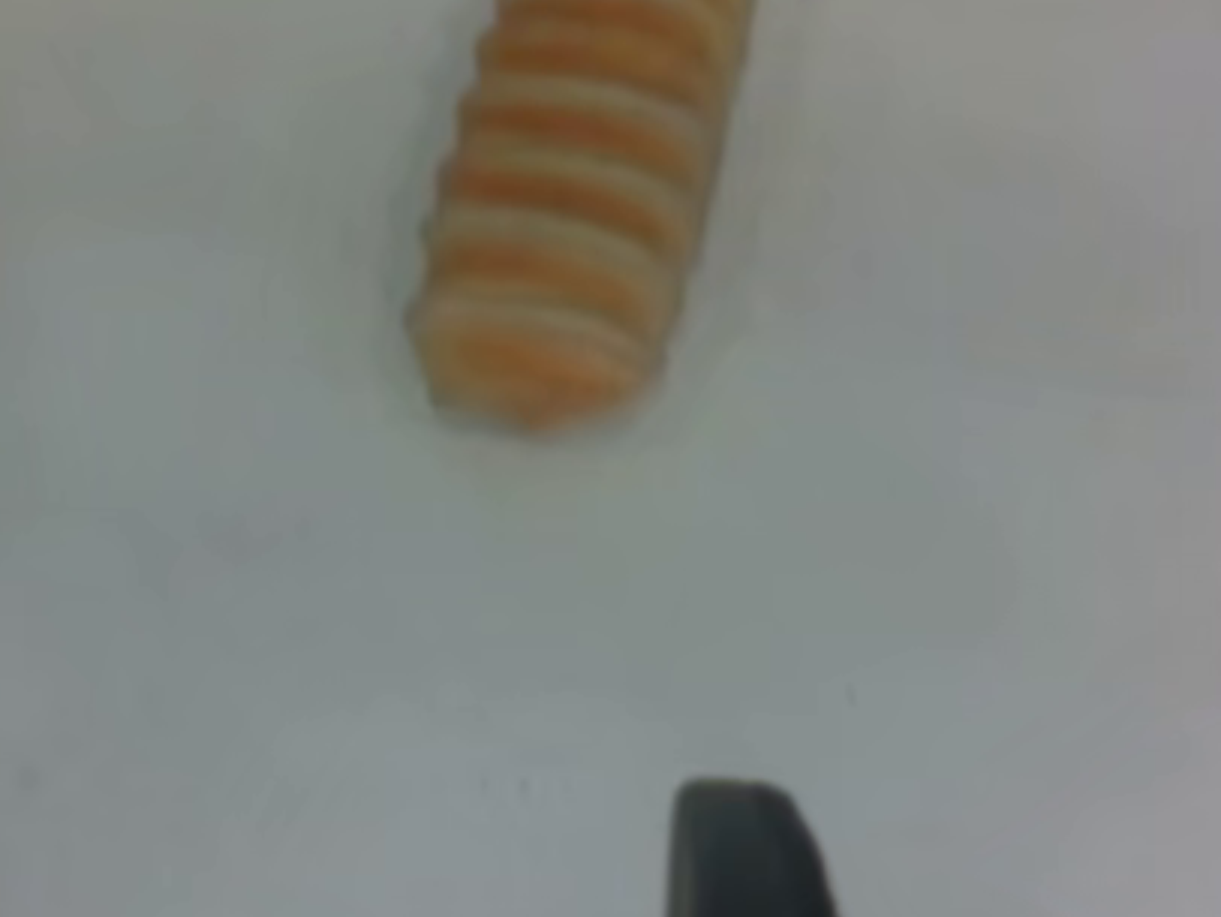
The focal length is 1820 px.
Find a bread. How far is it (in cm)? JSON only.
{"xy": [581, 142], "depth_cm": 42.3}
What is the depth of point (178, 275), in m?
0.469
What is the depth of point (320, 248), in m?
0.468
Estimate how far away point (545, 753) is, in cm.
42.7
